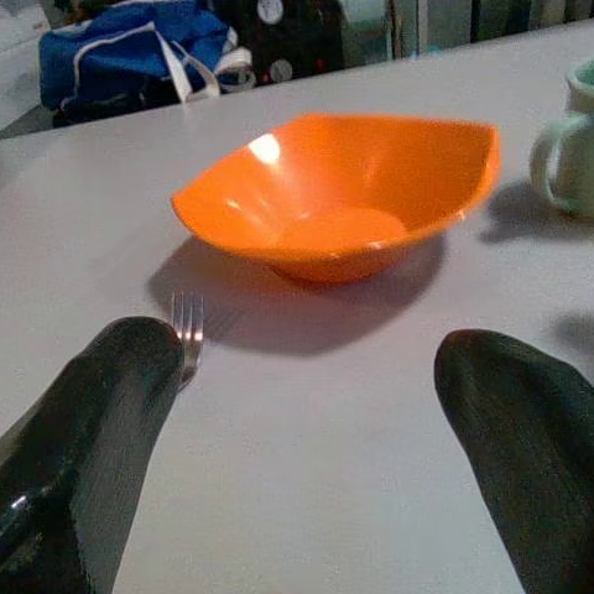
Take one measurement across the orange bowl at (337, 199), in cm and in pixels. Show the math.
True size ≈ 18.4 cm
Edge pixels: (171, 199), (486, 199)
Apparent size = 486 - 171 = 315 px
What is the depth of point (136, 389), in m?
0.080
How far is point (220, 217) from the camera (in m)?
0.332
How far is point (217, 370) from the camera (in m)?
0.279
